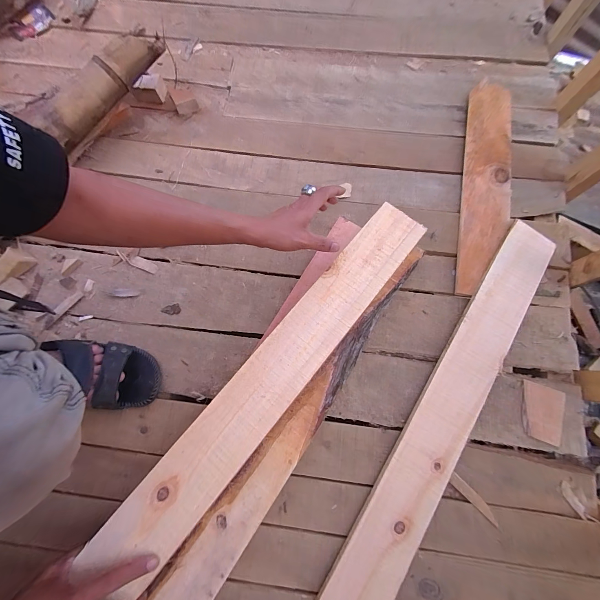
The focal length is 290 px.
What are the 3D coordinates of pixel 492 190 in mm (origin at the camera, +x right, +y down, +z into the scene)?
(381, -217, 573)

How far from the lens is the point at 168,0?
2.445 feet

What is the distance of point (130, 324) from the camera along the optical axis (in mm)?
542

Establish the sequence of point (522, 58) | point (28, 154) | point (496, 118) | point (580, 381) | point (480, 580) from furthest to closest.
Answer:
point (522, 58)
point (496, 118)
point (580, 381)
point (480, 580)
point (28, 154)

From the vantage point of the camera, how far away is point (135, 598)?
0.333 metres

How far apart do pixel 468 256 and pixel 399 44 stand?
1.850 feet

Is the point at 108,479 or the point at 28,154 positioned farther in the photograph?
the point at 108,479

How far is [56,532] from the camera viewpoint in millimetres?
444

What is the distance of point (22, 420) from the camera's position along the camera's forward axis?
0.621 feet

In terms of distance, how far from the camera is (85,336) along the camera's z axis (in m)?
0.531

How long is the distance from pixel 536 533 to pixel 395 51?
99.2 cm

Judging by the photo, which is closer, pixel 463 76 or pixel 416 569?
pixel 416 569

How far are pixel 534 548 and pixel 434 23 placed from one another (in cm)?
109.0

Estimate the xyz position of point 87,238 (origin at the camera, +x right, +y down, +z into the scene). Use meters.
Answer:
(-0.250, -0.072, 0.340)

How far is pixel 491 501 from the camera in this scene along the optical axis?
17.52 inches

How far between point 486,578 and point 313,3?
4.045 ft

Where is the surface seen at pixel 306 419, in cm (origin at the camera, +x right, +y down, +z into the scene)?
(1.0, 18.7, 45.3)

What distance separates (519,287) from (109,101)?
2.691 ft

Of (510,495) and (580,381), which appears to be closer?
(510,495)

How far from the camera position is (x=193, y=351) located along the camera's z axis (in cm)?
52.5

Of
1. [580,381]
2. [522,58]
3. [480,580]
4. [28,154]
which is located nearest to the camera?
[28,154]

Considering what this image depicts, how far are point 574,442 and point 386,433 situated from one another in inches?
11.70

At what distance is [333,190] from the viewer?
16.95 inches
